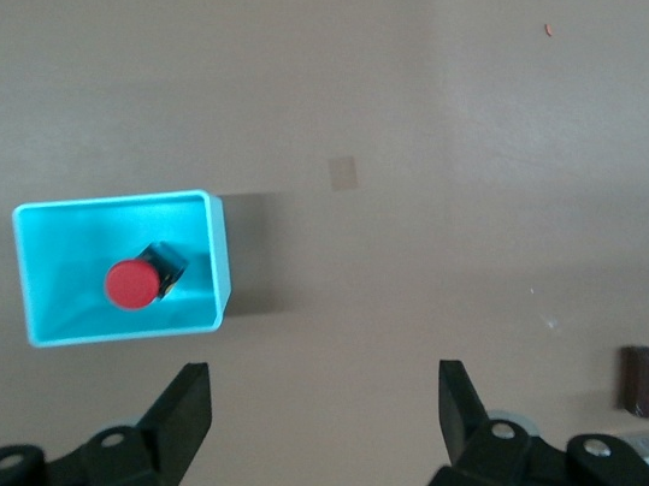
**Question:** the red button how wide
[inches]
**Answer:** 1.5 inches

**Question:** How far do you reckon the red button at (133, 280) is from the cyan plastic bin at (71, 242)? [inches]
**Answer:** 4.3 inches

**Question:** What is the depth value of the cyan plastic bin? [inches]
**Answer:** 16.0 inches

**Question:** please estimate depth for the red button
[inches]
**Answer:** 13.5 inches

